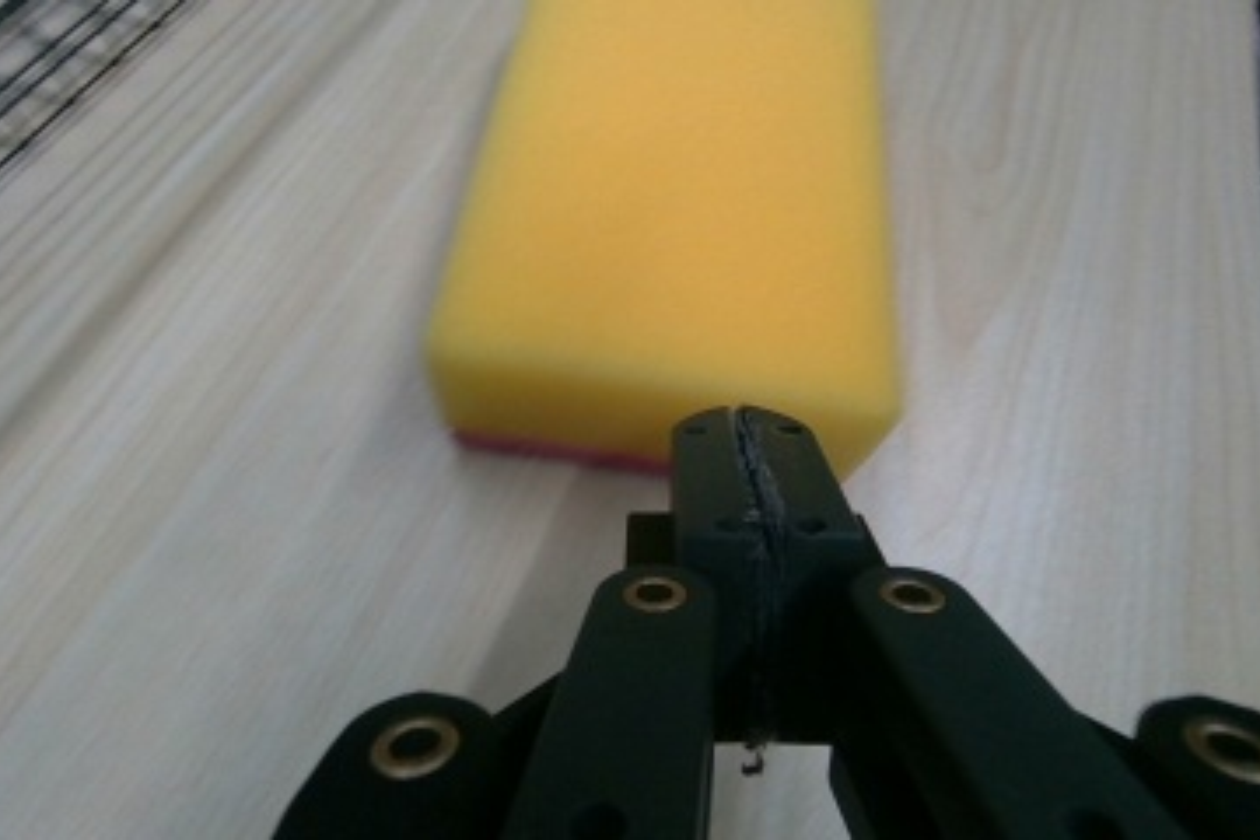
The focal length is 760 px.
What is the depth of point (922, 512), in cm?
13.8
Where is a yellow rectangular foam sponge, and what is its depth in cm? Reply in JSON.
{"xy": [666, 285], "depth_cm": 10.4}
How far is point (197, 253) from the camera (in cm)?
14.4
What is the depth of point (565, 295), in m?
0.118
